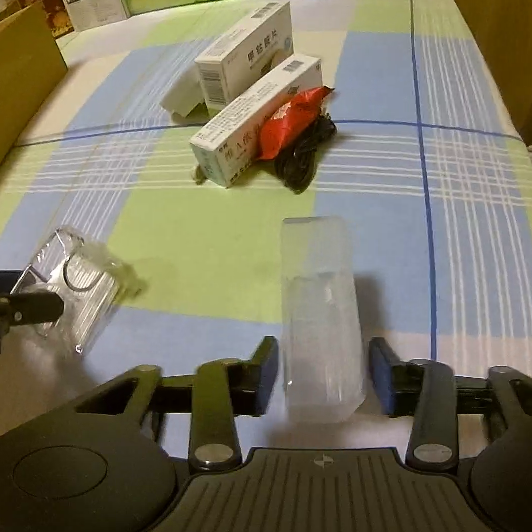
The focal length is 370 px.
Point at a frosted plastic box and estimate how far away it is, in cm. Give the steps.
Position in the image: (319, 311)
Edges: (282, 322), (359, 318)
Apparent span = sqrt((359 - 282)^2 + (322 - 318)^2) = 77 px
True span: about 2.7 cm
Depth = focal length * true span / apparent span = 370 * 2.7 / 77 = 13.0 cm
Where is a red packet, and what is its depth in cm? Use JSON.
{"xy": [292, 124], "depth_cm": 24.2}
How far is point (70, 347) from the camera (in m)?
0.20
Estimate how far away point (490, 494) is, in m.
0.04
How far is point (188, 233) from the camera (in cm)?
24.3
